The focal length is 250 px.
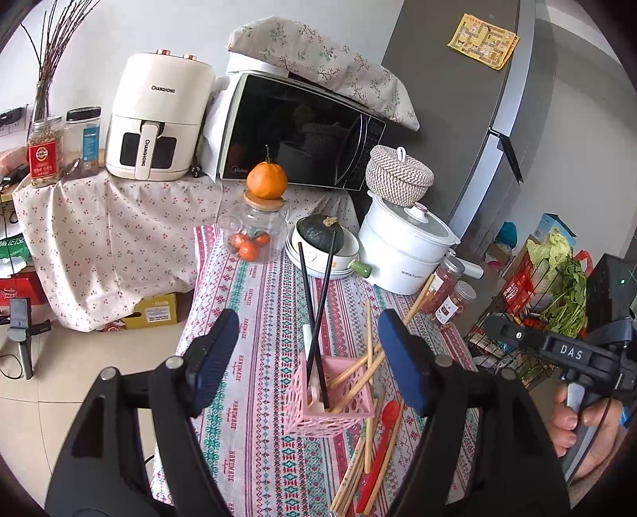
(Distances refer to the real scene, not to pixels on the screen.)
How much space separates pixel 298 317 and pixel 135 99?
548 mm

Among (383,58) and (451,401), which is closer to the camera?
(451,401)

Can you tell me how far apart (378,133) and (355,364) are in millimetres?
641

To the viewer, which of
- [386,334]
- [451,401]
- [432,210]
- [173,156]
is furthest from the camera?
[432,210]

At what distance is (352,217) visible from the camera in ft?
2.681

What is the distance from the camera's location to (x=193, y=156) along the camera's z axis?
53.5 centimetres

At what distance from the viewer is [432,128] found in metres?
0.682

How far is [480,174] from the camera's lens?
581 mm

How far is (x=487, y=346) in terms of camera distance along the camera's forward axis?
20.79 inches

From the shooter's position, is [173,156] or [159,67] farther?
[173,156]

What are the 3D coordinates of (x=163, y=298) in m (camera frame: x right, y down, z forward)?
(-0.380, 0.126, 0.559)

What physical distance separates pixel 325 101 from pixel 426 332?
0.588m

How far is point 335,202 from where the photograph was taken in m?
0.793

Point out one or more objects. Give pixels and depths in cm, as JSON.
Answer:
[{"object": "white utensil handle", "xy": [307, 338], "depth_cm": 24.3}, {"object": "red spoon", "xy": [388, 422], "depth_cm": 28.2}, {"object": "striped patterned cloth", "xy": [255, 318], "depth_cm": 38.2}, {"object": "pink perforated utensil holder", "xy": [333, 397], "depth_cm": 26.4}]

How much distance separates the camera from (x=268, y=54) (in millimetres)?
336

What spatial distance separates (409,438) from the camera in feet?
0.861

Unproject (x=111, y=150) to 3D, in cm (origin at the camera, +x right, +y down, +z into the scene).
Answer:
(-43.4, -22.1, 37.9)

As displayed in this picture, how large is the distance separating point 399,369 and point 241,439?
0.812 ft
